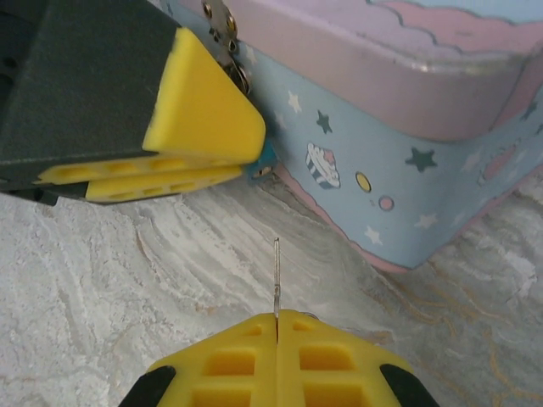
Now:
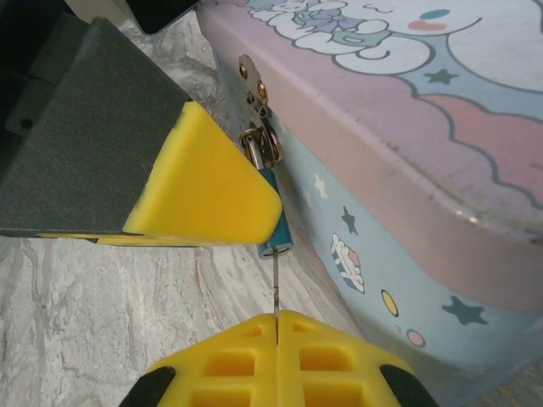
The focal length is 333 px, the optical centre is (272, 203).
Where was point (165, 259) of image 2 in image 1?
[99, 235]
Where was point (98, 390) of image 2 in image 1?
[39, 388]
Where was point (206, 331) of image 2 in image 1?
[160, 294]
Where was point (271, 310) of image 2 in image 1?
[227, 258]
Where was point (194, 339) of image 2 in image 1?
[148, 306]
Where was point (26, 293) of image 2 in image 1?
out of view
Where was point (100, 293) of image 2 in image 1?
[21, 288]
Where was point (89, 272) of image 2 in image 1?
[1, 270]
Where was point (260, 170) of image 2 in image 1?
moved
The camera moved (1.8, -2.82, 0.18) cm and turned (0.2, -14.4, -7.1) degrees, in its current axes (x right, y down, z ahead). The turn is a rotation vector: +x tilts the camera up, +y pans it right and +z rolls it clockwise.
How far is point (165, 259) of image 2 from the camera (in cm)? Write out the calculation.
Match in image 1: (99, 235)
Lens distortion: small
Corrected for the turn = (99, 235) rotated by (-0.2, 14.4, 7.1) degrees = (192, 218)
Parallax in y = 218 − 259 = -41 px
Pixels from centre = 218 − 203 = 15 px
Depth = (focal length × move down − pixels from centre × move ahead) / parallax = (333 × (-2.82) − 15 × 0.18) / (-41) = (-939.06 − 2.7) / (-41) = -941.76 / (-41) = 23.0 cm
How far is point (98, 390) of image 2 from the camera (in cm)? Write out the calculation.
Match in image 1: (39, 388)
Lens distortion: small
Corrected for the turn = (39, 388) rotated by (-0.2, 14.4, 7.1) degrees = (129, 344)
Parallax in y = 344 − 390 = -46 px
Pixels from centre = 344 − 203 = 141 px
Depth = (focal length × move down − pixels from centre × move ahead) / parallax = (333 × (-2.82) − 141 × 0.18) / (-46) = (-939.06 − 25.38) / (-46) = -964.44 / (-46) = 21.0 cm
